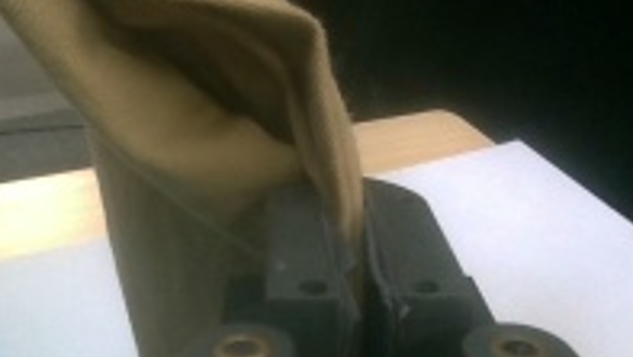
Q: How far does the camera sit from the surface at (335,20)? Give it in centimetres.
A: About 165.8 cm.
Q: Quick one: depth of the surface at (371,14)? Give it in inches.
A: It's roughly 64.1 in from the lens.
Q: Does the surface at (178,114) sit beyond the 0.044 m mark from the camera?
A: yep
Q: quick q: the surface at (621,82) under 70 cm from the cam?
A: nope
